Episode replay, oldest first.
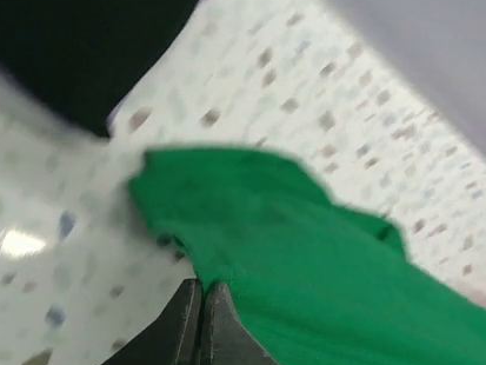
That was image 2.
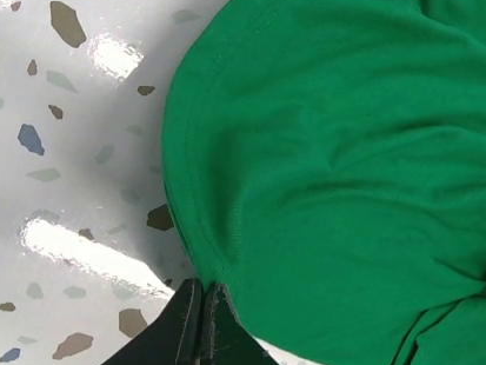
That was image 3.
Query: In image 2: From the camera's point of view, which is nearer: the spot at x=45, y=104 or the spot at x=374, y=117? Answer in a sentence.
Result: The spot at x=45, y=104 is closer to the camera.
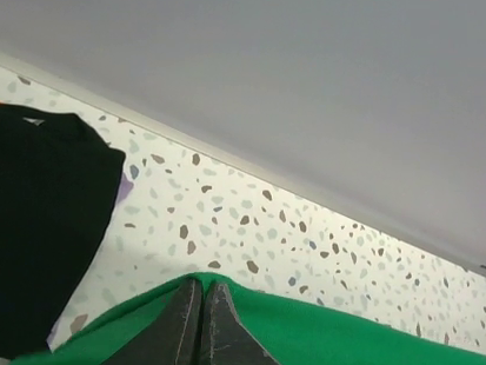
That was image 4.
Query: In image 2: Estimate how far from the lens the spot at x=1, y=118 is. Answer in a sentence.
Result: The depth is 35.0 centimetres.
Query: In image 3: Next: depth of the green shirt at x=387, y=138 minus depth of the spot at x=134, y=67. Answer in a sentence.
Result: It's 7.8 centimetres deeper.
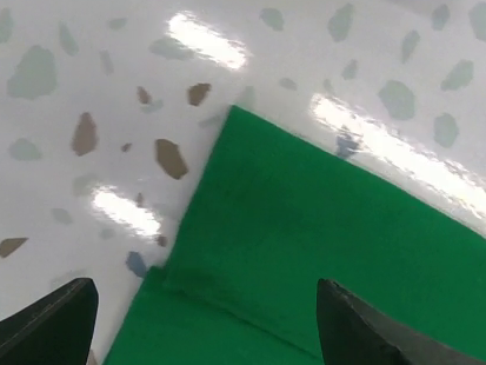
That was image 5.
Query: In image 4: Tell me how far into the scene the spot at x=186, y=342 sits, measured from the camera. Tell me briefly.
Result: Depth: 9.1 centimetres.
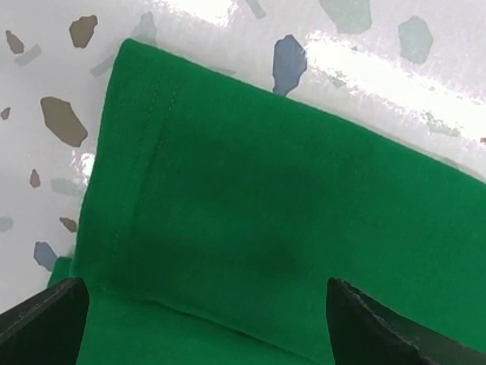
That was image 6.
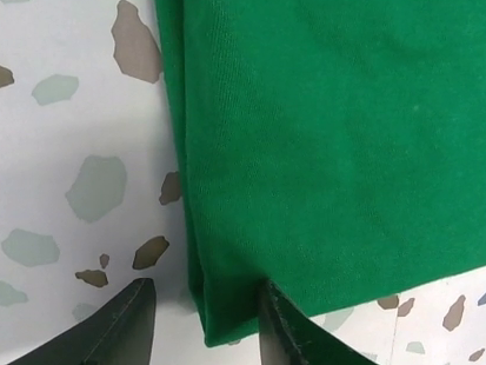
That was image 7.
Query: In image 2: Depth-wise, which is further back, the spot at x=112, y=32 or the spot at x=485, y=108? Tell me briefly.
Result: The spot at x=485, y=108.
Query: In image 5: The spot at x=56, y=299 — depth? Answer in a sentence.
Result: That's 11.7 centimetres.
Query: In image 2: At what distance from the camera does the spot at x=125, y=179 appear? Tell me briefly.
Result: Somewhere near 40.2 centimetres.
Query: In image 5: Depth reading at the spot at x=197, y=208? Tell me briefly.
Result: Roughly 21.9 centimetres.
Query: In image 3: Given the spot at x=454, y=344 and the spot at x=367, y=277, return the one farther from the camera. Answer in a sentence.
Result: The spot at x=454, y=344 is the farther one.
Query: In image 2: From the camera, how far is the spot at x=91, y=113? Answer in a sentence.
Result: I'd say 34.3 centimetres.
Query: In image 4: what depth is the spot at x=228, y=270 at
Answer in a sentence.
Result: That's 62.0 centimetres.
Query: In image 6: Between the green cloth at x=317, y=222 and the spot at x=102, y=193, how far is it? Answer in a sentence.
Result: It's about 8.1 centimetres.
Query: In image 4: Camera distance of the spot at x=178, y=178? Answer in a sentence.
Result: It's 64.0 centimetres away.
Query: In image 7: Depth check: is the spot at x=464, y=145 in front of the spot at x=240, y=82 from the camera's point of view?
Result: No.
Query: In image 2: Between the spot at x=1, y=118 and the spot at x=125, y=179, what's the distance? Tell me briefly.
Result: About 10.8 centimetres apart.
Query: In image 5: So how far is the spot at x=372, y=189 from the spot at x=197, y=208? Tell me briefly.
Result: Close to 8.3 centimetres.
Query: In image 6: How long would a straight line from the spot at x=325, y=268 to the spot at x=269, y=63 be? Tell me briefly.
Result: About 7.9 centimetres.
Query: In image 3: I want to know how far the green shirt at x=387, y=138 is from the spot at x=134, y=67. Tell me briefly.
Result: Roughly 17.0 centimetres.
